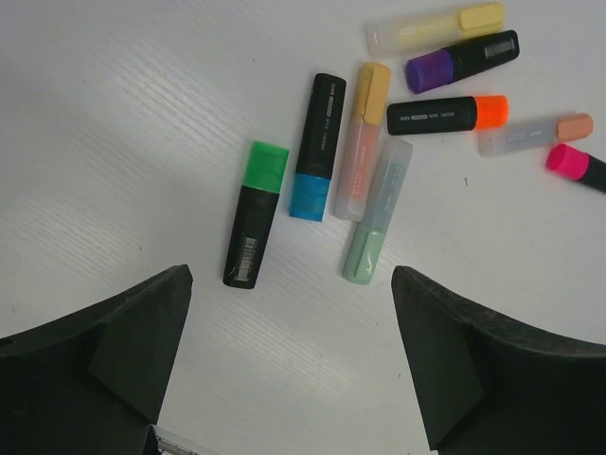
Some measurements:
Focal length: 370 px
Q1. Is the green cap at pixel (266, 166) more than 50 centimetres from where the picture was taken? Return a boolean.
A1. false

Q2. Point (358, 272) is how far from the camera (cm)? Digits only.
A2. 28.9

Q3. How far into the scene is the caps at pixel (428, 71), counting from the camera (cm)? Digits only.
A3. 27.7

Q4. How far back from the lens is point (34, 291) (cm)? Digits only.
A4. 23.6

Q5. At what distance from the camera does point (307, 76) appear (cm)? Digits only.
A5. 26.5

